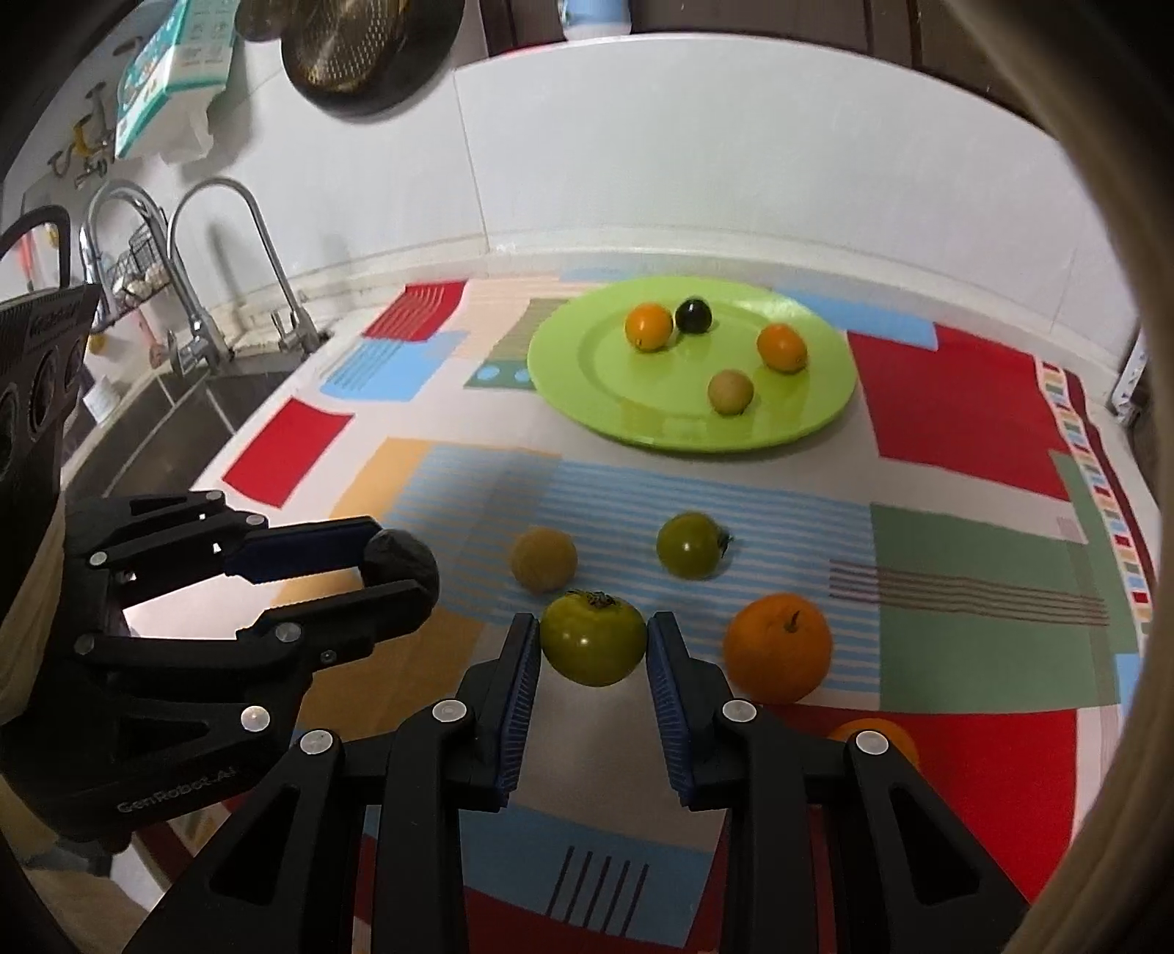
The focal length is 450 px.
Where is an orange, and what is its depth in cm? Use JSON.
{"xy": [778, 646], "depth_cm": 13.3}
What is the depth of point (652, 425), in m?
0.23
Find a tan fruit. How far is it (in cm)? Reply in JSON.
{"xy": [543, 559], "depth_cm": 18.0}
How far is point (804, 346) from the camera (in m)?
0.26
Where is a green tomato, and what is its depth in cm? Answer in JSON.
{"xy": [593, 638], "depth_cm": 10.8}
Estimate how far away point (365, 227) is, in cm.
39.8
